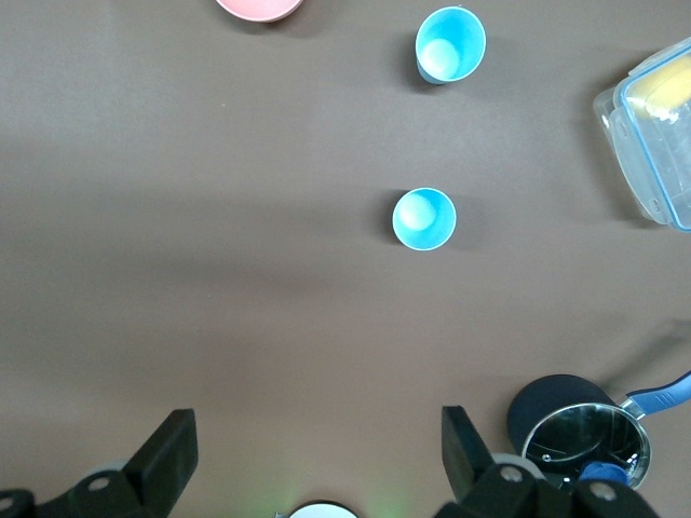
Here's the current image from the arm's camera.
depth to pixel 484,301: 24.0 inches
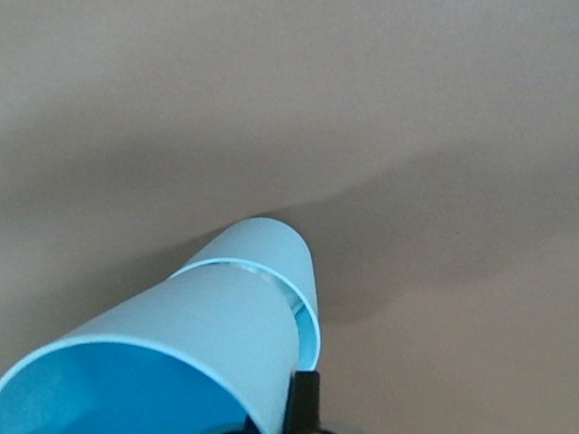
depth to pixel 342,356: 12.8 inches
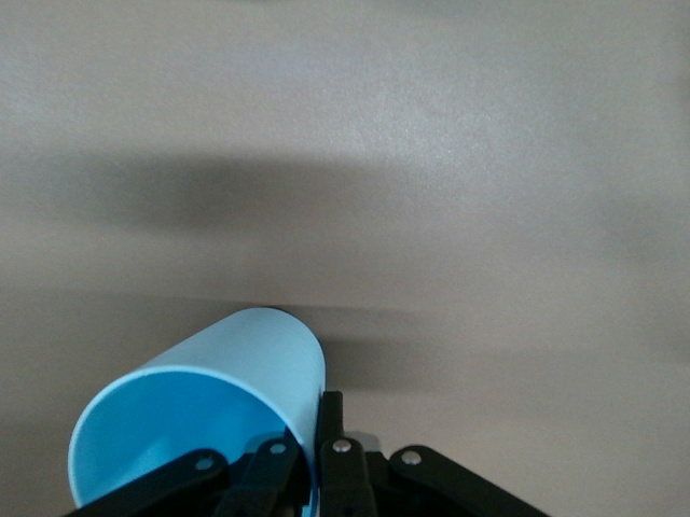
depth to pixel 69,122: 6.8 inches
